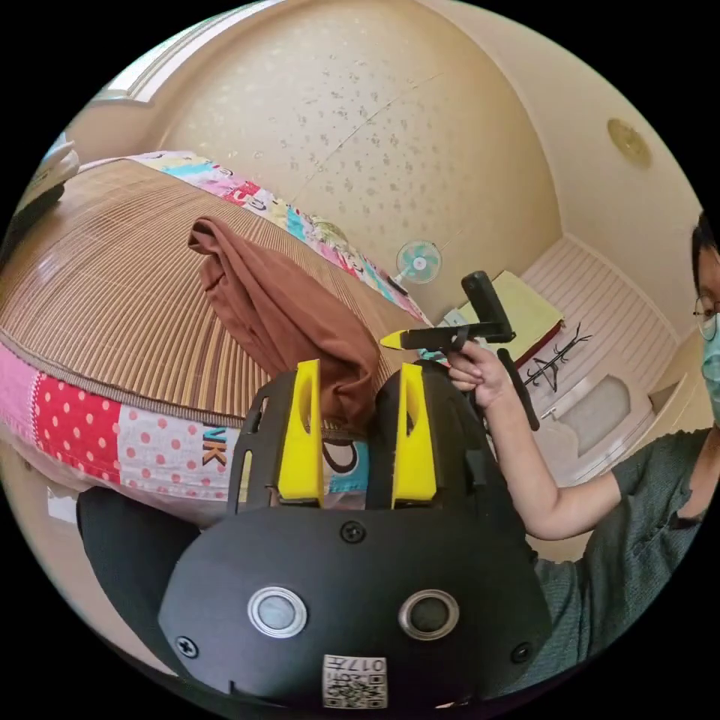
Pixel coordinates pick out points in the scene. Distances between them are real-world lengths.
Euclidean distance point [512, 293] to point [234, 211]: 114.9 inches
closer one (point [243, 344], point [512, 293]): point [243, 344]
Euclidean distance point [241, 394] to point [253, 198]: 50.3 inches
spatial distance point [462, 247] to point [243, 344]: 98.3 inches
